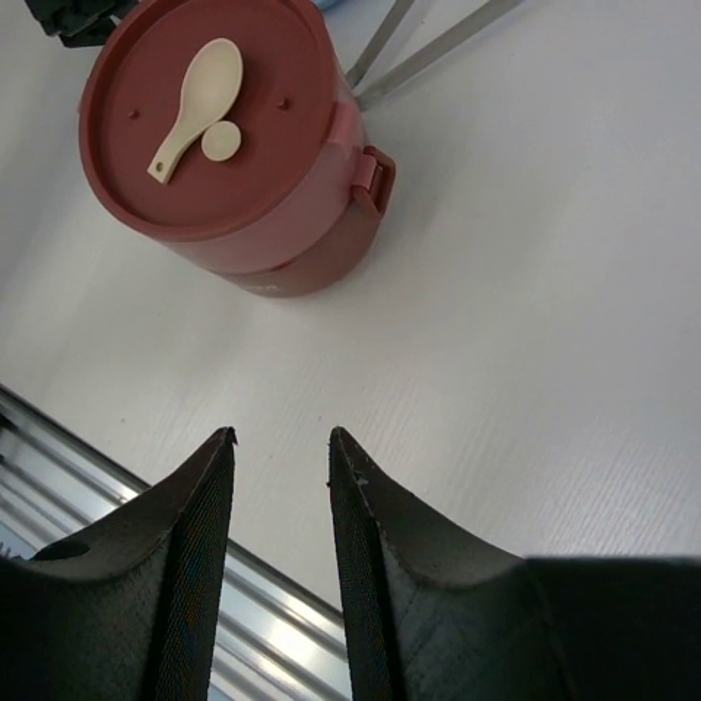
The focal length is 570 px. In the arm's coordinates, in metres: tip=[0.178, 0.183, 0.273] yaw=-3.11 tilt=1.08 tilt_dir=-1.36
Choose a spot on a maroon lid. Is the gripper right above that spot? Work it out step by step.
Maroon lid: pixel (284, 105)
Where the gripper would land: (404, 447)
Error right in the image ≈ -0.033 m
Error up in the image ≈ 0.163 m
Image right, in the arm's axes = (cos(yaw), sin(yaw)) = (cos(-3.11), sin(-3.11)) = (-1.000, -0.032)
Image up, in the arm's axes = (-sin(yaw), cos(yaw)) = (0.032, -1.000)
Move = error right × image right + error up × image up = -0.033 × (-1.000, -0.032) + 0.163 × (0.032, -1.000) = (0.038, -0.162) m
New position = tip + move = (0.178, 0.183) + (0.038, -0.162) = (0.216, 0.021) m
Distance to move = √(0.038² + (-0.162)²) = 0.166 m
Lined up (within 0.02 m)? 0.166 ≥ 0.02, so no
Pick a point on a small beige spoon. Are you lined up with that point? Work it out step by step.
Small beige spoon: pixel (212, 81)
Where the gripper would land: (404, 447)
Error right in the image ≈ -0.067 m
Error up in the image ≈ 0.177 m
Image right, in the arm's axes = (cos(yaw), sin(yaw)) = (cos(-3.11), sin(-3.11)) = (-1.000, -0.032)
Image up, in the arm's axes = (-sin(yaw), cos(yaw)) = (0.032, -1.000)
Move = error right × image right + error up × image up = -0.067 × (-1.000, -0.032) + 0.177 × (0.032, -1.000) = (0.073, -0.175) m
New position = tip + move = (0.178, 0.183) + (0.073, -0.175) = (0.251, 0.008) m
Distance to move = √(0.073² + (-0.175)²) = 0.190 m
Lined up (within 0.02 m)? 0.190 ≥ 0.02, so no
